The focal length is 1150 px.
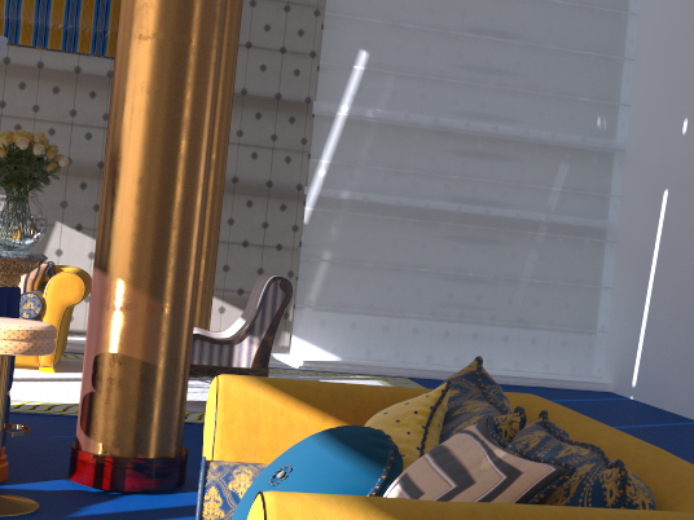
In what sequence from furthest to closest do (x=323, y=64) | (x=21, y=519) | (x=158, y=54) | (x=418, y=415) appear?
(x=323, y=64) > (x=158, y=54) > (x=21, y=519) > (x=418, y=415)

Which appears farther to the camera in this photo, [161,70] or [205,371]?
[205,371]

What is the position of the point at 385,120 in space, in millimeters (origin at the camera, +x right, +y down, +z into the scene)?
(397, -1440, 11867)

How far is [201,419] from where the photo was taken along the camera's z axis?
769cm

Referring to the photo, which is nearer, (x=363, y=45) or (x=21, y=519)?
(x=21, y=519)

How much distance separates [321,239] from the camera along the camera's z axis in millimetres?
11776

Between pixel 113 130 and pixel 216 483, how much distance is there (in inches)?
112

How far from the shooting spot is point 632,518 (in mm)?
1861

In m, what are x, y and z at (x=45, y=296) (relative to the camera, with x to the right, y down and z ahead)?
(-2.40, 0.29, 9.35)

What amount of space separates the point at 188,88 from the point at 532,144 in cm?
731

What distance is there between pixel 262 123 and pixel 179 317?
654 centimetres

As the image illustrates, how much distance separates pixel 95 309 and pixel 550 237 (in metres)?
7.59

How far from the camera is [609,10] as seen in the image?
12.3 metres

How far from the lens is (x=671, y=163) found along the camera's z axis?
11.3 metres

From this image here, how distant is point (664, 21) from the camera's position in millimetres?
11718

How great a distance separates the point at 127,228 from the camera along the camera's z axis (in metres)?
5.37

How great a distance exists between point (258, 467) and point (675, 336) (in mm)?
8512

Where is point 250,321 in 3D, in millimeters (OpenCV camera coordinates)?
(-686, 440, 8288)

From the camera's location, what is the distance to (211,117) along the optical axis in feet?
18.2

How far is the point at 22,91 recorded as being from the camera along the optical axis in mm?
11359

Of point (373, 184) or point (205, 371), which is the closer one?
point (205, 371)

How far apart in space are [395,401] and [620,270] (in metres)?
9.33

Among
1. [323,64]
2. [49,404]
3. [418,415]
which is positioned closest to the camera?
[418,415]
